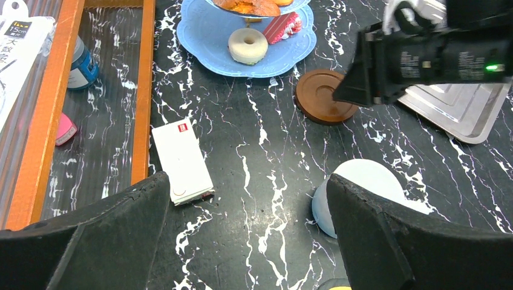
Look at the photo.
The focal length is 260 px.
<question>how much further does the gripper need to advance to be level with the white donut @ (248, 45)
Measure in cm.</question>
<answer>33.7cm</answer>
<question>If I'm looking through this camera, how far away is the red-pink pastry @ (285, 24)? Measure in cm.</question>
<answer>47.4cm</answer>
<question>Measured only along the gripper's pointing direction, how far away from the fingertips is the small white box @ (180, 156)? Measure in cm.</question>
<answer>13.4cm</answer>
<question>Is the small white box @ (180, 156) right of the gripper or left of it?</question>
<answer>Left</answer>
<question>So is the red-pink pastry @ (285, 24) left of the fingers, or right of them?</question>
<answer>Right</answer>
